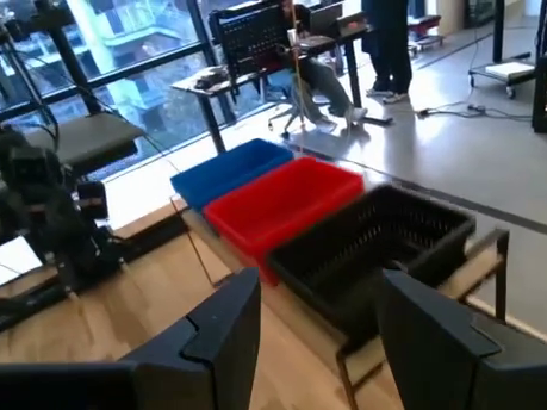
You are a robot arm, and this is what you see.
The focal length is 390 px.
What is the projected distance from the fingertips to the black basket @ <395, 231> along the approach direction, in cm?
About 28.2cm.
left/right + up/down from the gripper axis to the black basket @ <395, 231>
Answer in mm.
It's 107mm to the right and 104mm down in the gripper's frame.
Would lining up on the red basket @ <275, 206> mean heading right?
no
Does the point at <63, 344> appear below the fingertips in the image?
Yes.
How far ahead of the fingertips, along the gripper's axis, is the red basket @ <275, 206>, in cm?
Close to 36.9cm.
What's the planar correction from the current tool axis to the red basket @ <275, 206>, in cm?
To line the gripper up with the red basket @ <275, 206> in its own frame, it should move 2.2cm to the left and 10.6cm down.
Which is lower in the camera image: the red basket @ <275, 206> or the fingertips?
The fingertips are lower in the camera image.
